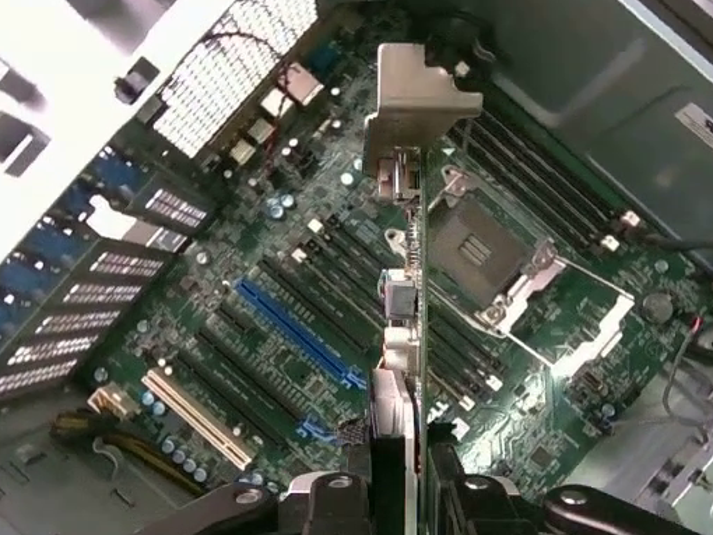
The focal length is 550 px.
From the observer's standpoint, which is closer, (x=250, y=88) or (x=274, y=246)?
(x=250, y=88)

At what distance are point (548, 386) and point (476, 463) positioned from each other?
6.8cm

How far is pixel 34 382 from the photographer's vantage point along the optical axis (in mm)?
308

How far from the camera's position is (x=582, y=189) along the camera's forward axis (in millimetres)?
356

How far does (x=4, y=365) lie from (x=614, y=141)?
1.130 feet

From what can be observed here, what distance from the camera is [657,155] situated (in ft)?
0.977

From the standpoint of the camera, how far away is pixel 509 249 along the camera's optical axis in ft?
1.165

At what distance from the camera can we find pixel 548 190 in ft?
1.169

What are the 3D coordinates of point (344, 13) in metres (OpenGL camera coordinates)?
(-0.007, 0.156, -0.341)

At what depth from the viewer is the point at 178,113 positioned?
274 millimetres

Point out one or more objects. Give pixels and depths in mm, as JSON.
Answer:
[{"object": "gpu", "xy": [403, 359], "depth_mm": 155}, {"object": "square metal processor socket", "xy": [495, 267], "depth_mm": 355}, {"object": "green motherboard", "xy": [257, 345], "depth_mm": 356}]

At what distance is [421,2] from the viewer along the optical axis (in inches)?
13.59

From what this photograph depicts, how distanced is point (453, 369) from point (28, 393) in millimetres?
252

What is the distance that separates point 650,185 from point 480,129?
109 mm

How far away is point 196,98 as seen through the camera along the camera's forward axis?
278 millimetres

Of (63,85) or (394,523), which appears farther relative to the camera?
(63,85)

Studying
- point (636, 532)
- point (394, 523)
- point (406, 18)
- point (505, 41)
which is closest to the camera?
point (636, 532)

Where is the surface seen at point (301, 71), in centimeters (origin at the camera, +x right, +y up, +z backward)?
(-3.3, 11.8, -33.5)
